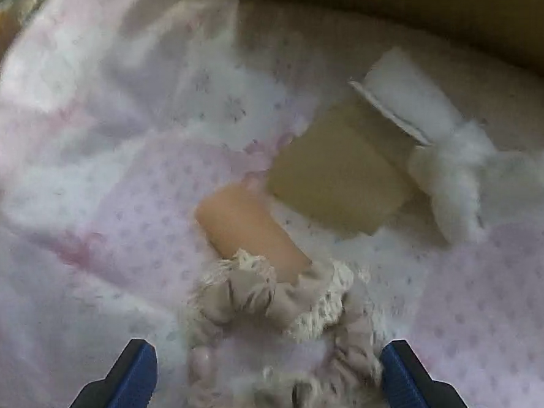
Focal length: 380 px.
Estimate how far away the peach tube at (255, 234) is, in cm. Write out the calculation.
Real span ≈ 2.1 cm
Edge pixels: (226, 258), (274, 220)
Apparent span = √((274 - 226)² + (258 - 220)²) = 61 px
Depth = focal length · real span / apparent span = 380 · 2.1 / 61 = 13.1 cm
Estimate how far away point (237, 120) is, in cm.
14.8
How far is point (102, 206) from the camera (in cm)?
15.1
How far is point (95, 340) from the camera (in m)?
0.134
